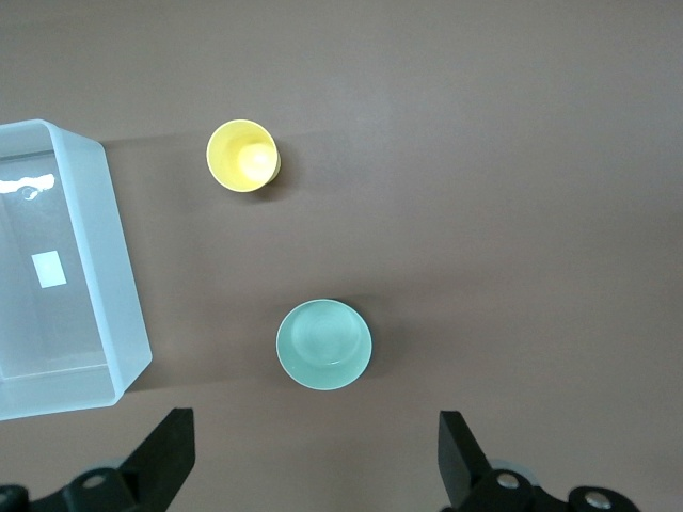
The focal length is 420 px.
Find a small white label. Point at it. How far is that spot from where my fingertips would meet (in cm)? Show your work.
Where the fingertips would meet: pixel (318, 416), depth ~ 16.4 cm
Small white label: pixel (46, 261), depth ~ 55.0 cm
Ahead = object depth - fingertip depth = 55.0 - 16.4 = 38.6 cm
Right of the fingertips ~ -39.0 cm
Down from the fingertips ~ -6.1 cm
Total distance = sqrt(ahead**2 + right**2 + down**2) = sqrt(38.6**2 + (-39.0)**2 + (-6.1)**2) = 55.2 cm
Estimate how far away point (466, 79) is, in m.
0.502
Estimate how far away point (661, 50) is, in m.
0.492
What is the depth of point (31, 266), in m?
0.551
